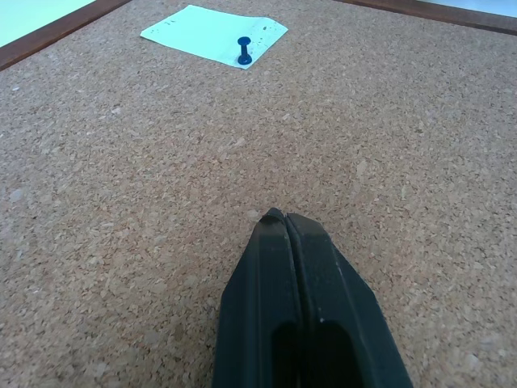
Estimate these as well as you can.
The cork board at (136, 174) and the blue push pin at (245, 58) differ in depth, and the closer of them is the cork board.
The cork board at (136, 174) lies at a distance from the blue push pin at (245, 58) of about 89 mm.
